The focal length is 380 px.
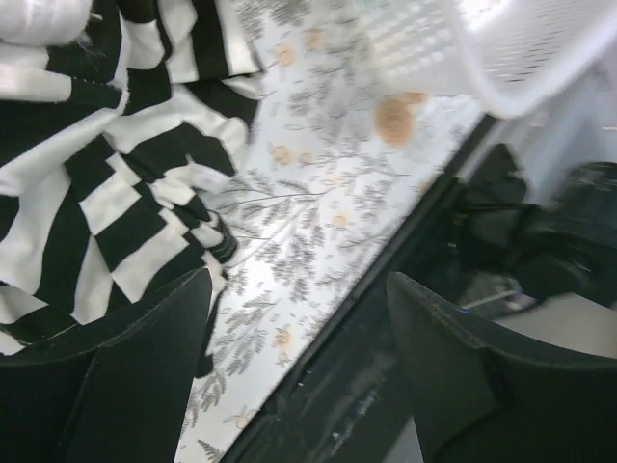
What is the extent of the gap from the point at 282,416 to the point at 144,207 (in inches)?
7.39

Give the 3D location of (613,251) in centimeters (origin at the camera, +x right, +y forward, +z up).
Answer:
(18.1, 21.7, -0.9)

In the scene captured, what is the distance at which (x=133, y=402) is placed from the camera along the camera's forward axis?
8.5 centimetres

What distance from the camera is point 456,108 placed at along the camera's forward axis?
34.3cm

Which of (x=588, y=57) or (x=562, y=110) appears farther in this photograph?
(x=562, y=110)

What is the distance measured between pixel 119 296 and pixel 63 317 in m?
0.025

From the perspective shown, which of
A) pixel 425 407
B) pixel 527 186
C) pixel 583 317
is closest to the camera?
pixel 425 407

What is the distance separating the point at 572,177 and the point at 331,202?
0.553 feet

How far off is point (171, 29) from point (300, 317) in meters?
0.199

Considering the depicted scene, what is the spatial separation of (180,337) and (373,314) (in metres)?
0.223

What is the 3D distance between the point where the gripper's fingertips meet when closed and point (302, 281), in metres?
0.130

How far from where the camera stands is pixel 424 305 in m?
0.107

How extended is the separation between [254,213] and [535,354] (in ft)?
0.677

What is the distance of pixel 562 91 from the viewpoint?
1.374 feet

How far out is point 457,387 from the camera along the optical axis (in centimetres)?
8.4

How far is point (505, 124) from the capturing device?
376 mm

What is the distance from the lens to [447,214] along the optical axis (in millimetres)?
342

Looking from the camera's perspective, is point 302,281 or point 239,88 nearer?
point 239,88

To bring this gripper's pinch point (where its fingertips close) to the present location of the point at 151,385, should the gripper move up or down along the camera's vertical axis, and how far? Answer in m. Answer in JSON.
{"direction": "down", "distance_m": 0.020}

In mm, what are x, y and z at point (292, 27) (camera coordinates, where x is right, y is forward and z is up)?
(-6, 263, 145)

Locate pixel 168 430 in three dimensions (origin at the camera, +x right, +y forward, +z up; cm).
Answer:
(-3.8, 10.6, -5.6)

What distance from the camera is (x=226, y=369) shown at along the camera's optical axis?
25.5 centimetres

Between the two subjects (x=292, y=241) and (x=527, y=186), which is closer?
(x=292, y=241)

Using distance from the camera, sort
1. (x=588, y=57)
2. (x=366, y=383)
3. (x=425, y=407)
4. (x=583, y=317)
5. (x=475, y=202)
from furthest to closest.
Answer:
(x=583, y=317) > (x=475, y=202) > (x=366, y=383) > (x=588, y=57) > (x=425, y=407)

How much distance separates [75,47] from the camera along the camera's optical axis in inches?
3.58

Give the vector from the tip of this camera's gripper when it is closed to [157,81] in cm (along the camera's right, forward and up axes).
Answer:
(-5.7, 0.2, 8.0)

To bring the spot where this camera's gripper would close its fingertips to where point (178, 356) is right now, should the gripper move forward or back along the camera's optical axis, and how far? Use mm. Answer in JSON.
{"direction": "back", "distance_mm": 35}
